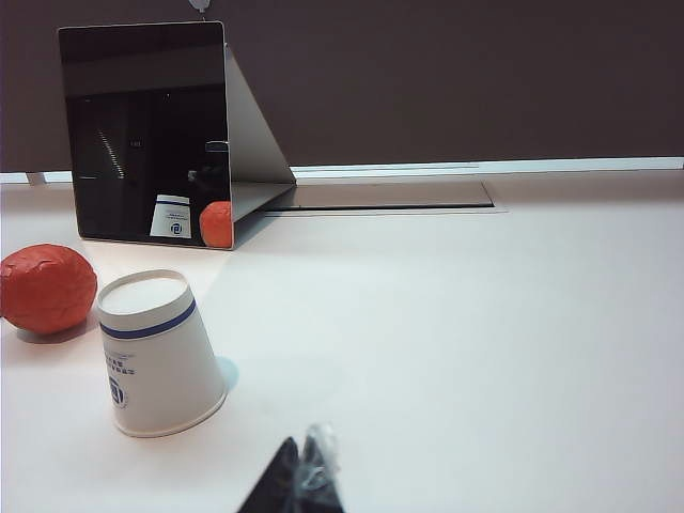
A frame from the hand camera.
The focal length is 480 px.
Would you say the orange ball located at (48, 282) is less than 6 inches from the gripper's fingertips? (yes/no)
No.
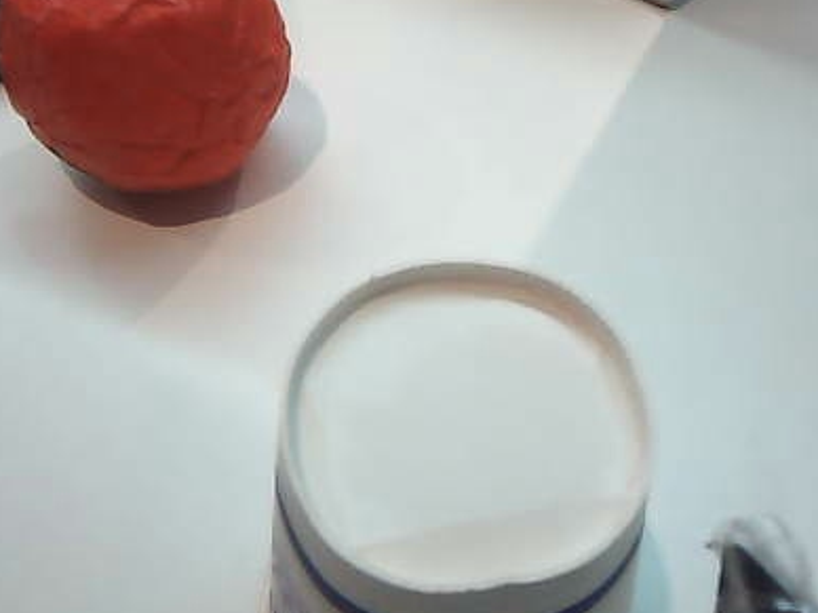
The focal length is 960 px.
Would you say the orange ball located at (140, 43) is less than 4.3 inches from the gripper's fingertips? (yes/no)
No.
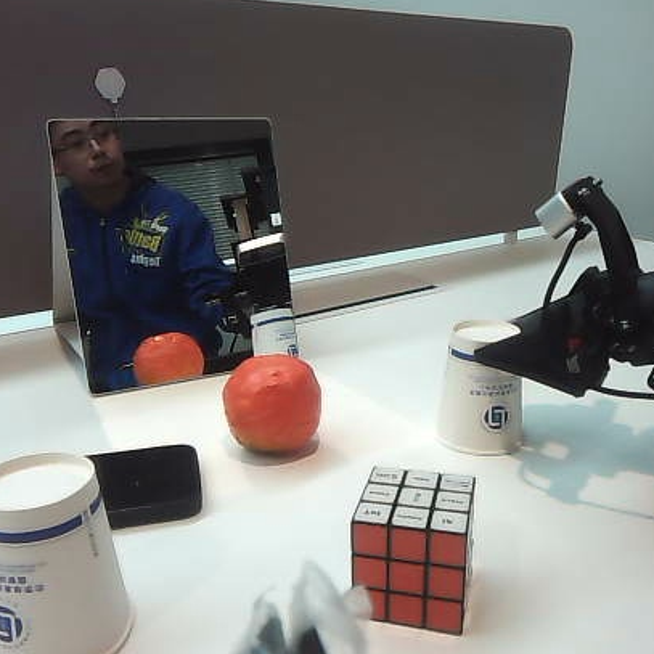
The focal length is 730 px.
Would you say the cup located at (52, 611) is less than 8 inches from the gripper's fingertips? (yes/no)
No.
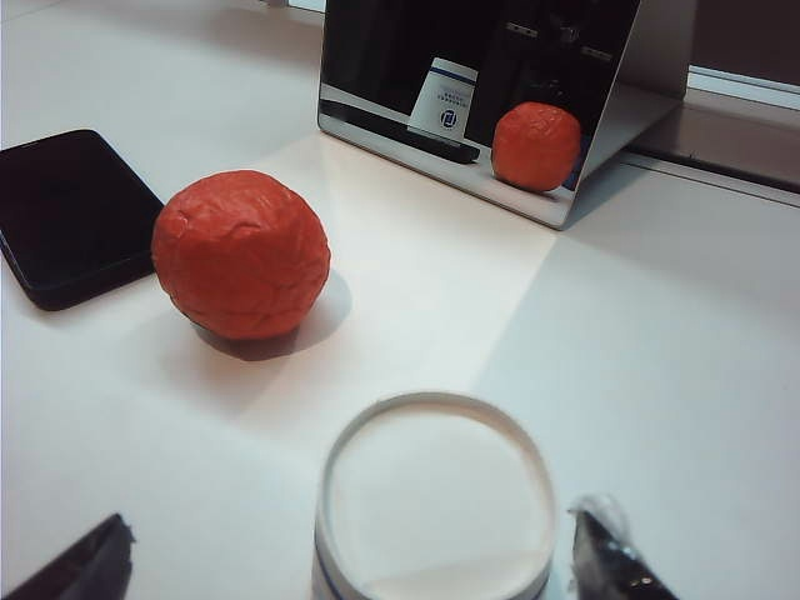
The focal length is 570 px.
Would you say the orange ball located at (240, 244) is less than 2 inches from the gripper's fingertips? (yes/no)
No.
